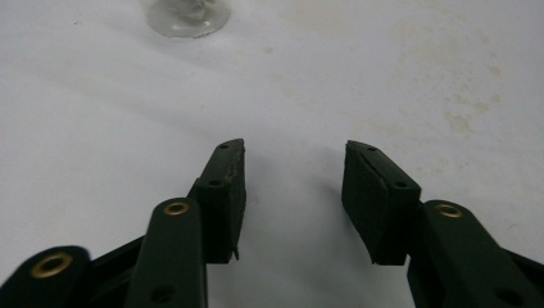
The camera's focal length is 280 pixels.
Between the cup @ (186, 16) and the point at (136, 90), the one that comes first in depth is the point at (136, 90).
